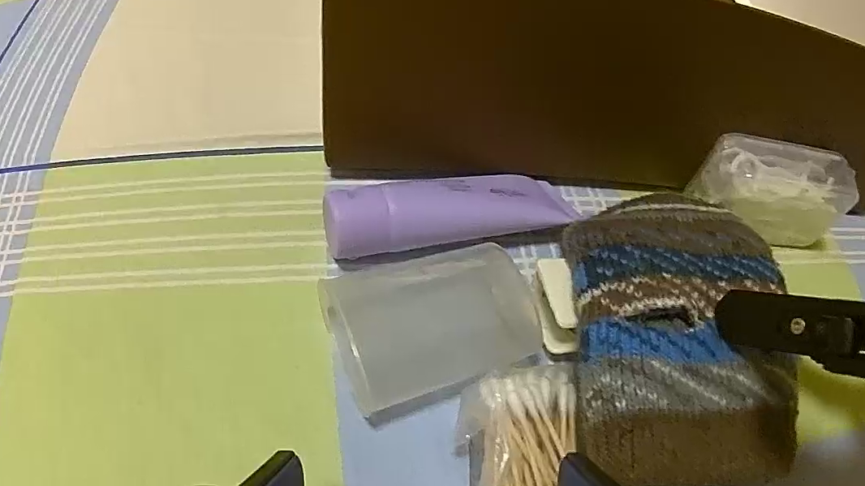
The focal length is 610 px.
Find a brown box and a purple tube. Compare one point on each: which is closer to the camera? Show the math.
Brown box: at (487, 37), depth ≈ 20.8 cm
Purple tube: at (419, 212), depth ≈ 24.6 cm
Comparison: 20.8 < 24.6
Closer: brown box
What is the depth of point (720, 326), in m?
0.190
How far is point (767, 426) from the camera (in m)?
0.188
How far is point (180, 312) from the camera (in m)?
0.234
